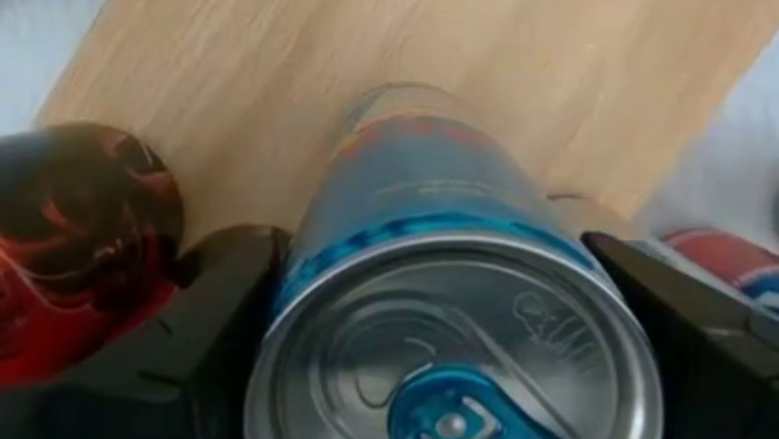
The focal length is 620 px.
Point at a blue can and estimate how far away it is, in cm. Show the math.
Position in the image: (456, 383)
Edge pixels: (276, 298), (619, 298)
Span in the image = 619 - 276 = 343 px
True span ~ 4.3 cm
Distance = focal length * true span / span in the image = 620 * 4.3 / 343 = 7.8 cm
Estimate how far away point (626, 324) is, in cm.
7.7
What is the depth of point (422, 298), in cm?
7.8
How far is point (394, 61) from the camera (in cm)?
20.9
